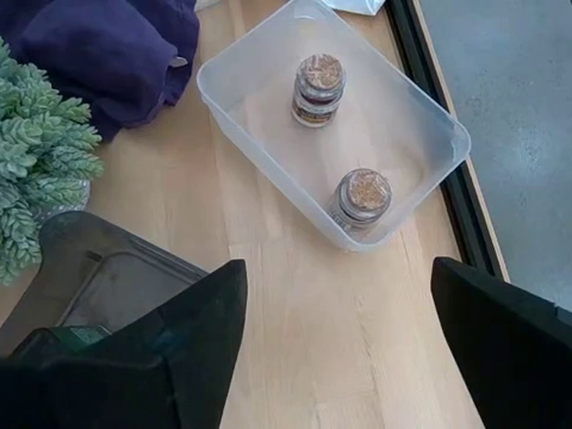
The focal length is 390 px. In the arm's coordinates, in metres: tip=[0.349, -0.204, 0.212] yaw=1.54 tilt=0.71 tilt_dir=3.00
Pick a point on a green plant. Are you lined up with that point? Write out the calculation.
Green plant: at (8, 161)
Where the gripper would land if lowered vertically: (286, 327)
Gap right in the picture ≈ -0.152 m
Gap up in the picture ≈ 0.072 m
Picture right, in the arm's axes = (cos(yaw), sin(yaw)) = (cos(1.54), sin(1.54)) = (0.031, 1.000)
Picture up, in the arm's axes = (-sin(yaw), cos(yaw)) = (-1.000, 0.031)
Move = gap right × picture right + gap up × picture up = -0.152 × (0.031, 1.000) + 0.072 × (-1.000, 0.031) = (-0.077, -0.150) m
Goal = tip + move = (0.349, -0.204) + (-0.077, -0.150) = (0.272, -0.354) m
Distance to move = √((-0.077)² + (-0.150)²) = 0.169 m
Lined up (within 0.02 m)? 0.169 ≥ 0.02, so no
